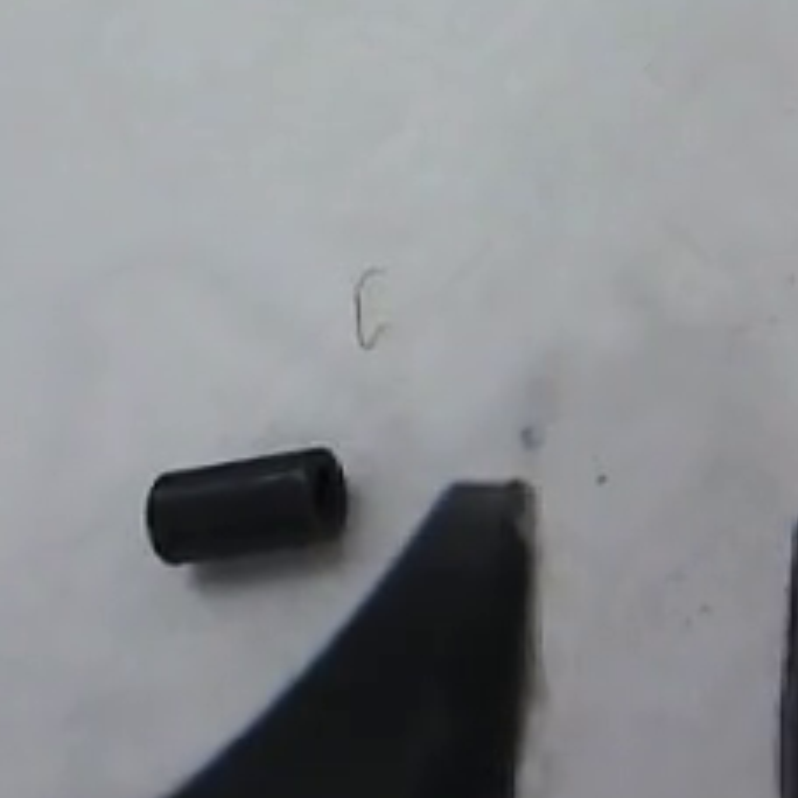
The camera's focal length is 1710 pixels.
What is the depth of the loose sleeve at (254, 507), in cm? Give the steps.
Physical span ≈ 3.8 cm
Edges: (150, 526), (346, 492)
Apparent span = √((346 - 150)² + (526 - 492)²) = 199 px
Distance from the camera = focal length × physical span / apparent span = 1710 × 3.8 / 199 = 32.7 cm
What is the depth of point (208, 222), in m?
0.385
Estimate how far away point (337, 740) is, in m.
0.083
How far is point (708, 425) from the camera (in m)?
0.321
